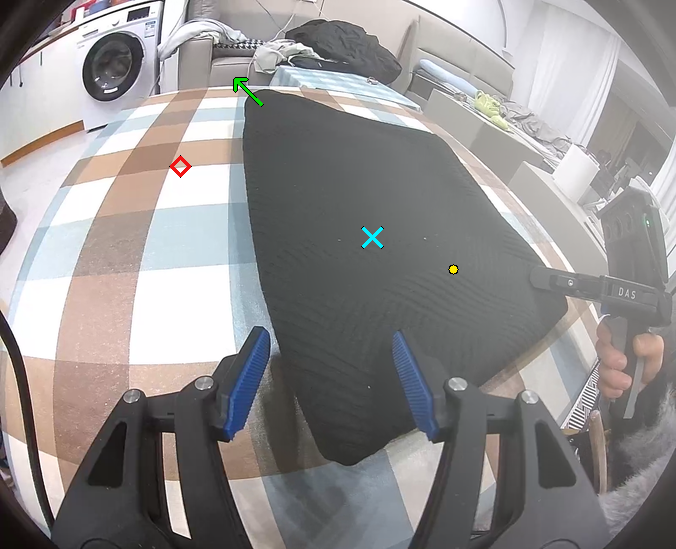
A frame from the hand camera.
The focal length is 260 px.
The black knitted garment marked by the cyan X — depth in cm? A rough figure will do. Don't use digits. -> twenty centimetres
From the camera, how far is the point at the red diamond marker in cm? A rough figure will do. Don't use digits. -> twenty-five centimetres
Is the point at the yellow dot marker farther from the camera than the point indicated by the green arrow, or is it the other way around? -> the point indicated by the green arrow
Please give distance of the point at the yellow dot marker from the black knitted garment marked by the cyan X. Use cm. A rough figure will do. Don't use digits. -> seven centimetres
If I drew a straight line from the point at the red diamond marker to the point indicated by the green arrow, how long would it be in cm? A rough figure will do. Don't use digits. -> one hundred fifty-three centimetres
